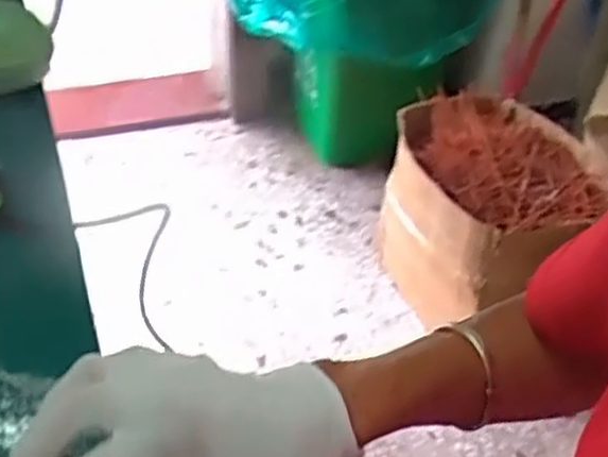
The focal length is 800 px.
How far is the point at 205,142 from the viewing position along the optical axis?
2.051m

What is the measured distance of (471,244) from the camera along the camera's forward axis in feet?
4.297

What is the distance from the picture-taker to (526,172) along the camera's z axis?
1438 millimetres

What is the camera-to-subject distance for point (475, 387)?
0.409 metres

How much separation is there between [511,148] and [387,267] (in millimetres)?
362

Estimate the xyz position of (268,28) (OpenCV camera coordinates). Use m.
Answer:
(-0.080, -0.454, 1.815)

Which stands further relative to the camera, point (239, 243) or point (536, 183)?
point (239, 243)

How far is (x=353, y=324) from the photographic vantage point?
157.7 centimetres

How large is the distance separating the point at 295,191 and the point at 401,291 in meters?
0.438

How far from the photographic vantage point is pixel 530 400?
0.431 metres

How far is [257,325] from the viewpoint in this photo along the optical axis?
4.976 feet

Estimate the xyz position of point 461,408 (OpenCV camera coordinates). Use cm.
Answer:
(8.0, 9.1, 40.6)

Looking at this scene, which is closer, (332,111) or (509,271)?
(509,271)

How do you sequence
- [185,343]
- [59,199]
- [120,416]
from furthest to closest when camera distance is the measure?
[185,343] > [59,199] > [120,416]

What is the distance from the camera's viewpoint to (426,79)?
1.776 m

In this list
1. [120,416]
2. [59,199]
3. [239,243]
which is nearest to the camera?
[120,416]

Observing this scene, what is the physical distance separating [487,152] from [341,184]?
1.721ft

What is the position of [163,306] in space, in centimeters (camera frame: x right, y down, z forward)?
(-27.8, 15.5, 158.7)

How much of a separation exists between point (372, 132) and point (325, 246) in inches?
11.00

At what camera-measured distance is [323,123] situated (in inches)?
74.99

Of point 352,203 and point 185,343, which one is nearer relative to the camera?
point 185,343

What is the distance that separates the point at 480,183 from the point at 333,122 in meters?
0.527

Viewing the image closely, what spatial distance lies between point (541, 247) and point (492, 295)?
0.116 m
